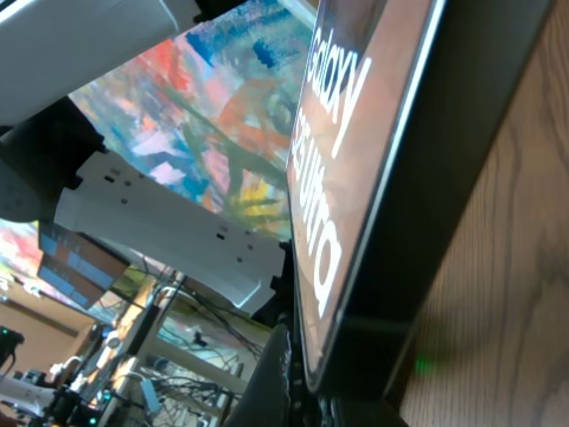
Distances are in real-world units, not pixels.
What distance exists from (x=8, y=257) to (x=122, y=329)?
1.61 m

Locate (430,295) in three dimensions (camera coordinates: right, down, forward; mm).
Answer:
(163, 92, 423)

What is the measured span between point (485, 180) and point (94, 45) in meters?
0.42

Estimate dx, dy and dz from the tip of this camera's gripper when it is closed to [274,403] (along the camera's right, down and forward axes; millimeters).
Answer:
(-4, -3, -32)

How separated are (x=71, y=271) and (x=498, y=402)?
2165 millimetres

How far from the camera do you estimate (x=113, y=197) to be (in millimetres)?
319

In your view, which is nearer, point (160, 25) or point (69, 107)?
point (160, 25)

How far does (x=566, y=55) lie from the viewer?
453mm

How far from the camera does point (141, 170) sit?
1372mm

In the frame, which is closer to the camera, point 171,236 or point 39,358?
point 171,236

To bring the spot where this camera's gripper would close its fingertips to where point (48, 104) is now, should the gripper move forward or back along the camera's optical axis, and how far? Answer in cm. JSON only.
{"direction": "forward", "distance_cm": 16.7}

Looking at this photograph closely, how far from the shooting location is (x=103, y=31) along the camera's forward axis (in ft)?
0.72

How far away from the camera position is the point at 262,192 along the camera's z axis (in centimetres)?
126.5

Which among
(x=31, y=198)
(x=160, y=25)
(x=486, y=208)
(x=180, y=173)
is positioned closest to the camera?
(x=160, y=25)

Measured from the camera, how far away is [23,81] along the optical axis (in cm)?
24.6

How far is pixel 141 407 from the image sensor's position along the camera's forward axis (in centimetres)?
133.0

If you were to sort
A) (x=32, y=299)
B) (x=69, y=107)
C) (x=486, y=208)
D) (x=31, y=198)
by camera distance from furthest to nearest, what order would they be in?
(x=32, y=299)
(x=486, y=208)
(x=69, y=107)
(x=31, y=198)

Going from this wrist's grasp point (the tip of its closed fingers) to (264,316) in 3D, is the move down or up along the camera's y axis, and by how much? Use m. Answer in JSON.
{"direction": "down", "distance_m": 0.060}

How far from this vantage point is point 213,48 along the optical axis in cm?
89.2

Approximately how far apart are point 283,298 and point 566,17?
0.52 meters

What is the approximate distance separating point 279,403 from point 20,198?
0.30 meters

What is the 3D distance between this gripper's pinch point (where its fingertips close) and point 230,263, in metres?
0.26

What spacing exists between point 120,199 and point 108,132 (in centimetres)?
106.8

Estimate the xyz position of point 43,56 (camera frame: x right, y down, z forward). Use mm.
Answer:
(-145, -95, 234)

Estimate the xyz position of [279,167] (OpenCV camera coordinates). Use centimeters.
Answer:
(-1.5, -13.6, 114.8)

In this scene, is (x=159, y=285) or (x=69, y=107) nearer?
(x=69, y=107)

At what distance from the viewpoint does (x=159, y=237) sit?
33.1 centimetres
